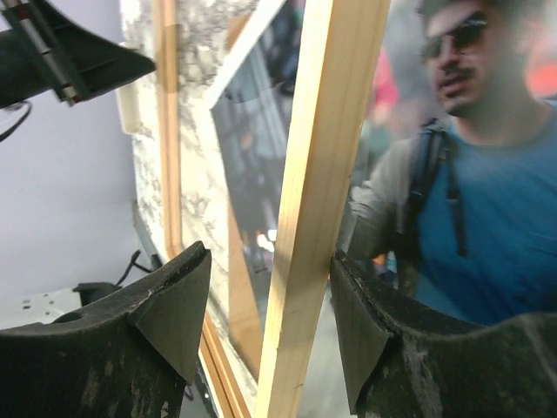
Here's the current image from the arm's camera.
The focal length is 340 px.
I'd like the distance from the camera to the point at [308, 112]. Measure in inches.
about 4.4 in
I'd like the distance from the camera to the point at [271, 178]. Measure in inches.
about 9.2 in
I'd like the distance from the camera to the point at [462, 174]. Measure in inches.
about 4.8 in
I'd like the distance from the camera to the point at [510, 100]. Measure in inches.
about 4.1 in
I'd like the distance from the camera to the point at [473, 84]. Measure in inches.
about 4.4 in
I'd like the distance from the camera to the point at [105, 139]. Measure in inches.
about 27.4 in
